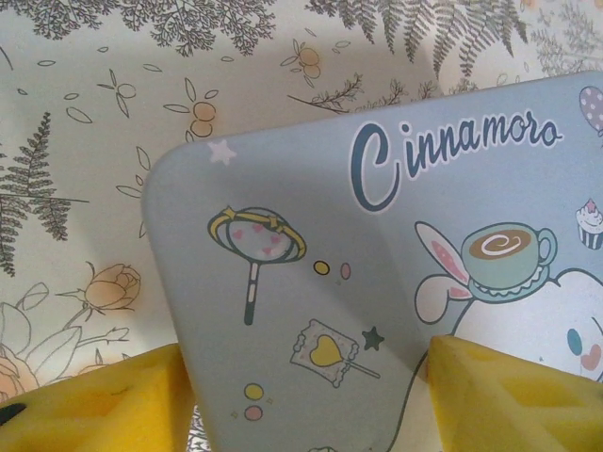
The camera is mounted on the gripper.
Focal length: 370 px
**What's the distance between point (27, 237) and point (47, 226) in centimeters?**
0.7 centimeters

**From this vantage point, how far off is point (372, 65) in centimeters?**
19.5 centimeters

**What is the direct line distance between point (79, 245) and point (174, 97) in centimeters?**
7.2 centimeters

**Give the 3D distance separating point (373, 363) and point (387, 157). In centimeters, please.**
5.2 centimeters

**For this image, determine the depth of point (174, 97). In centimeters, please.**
15.7 centimeters

